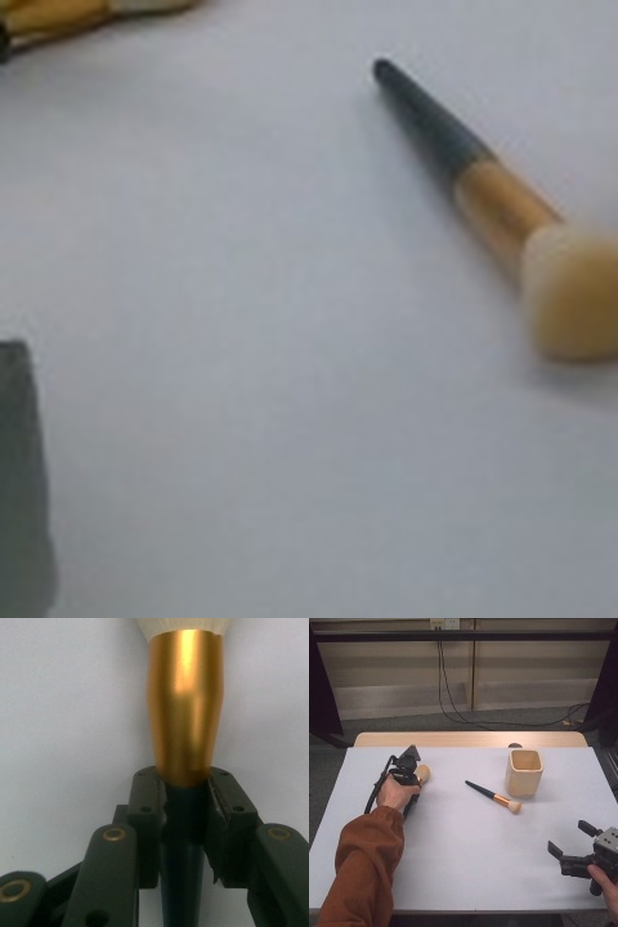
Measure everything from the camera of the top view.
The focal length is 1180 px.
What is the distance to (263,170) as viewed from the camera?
355 millimetres

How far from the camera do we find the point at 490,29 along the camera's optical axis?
1.396ft

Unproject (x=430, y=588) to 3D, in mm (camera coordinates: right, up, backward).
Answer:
(23, -51, -213)

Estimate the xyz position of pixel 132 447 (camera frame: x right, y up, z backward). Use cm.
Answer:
(-3.6, -2.9, -25.9)

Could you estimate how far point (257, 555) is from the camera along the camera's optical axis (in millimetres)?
227

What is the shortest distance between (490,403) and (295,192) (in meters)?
0.113

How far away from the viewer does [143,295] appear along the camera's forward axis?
12.11 inches

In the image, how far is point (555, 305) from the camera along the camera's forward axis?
0.821ft

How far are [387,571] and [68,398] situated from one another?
93 millimetres

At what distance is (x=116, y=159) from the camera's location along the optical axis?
1.224 ft

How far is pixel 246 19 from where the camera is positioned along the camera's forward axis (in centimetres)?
46.1

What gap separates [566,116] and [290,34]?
0.412 feet

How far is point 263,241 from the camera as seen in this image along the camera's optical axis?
32.2 centimetres

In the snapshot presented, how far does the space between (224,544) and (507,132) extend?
6.99 inches

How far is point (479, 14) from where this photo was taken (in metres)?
0.440

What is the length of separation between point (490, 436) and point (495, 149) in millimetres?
130

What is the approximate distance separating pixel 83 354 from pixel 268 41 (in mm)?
192

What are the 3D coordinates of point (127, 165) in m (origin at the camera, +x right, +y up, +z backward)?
(-0.052, 0.043, -0.368)
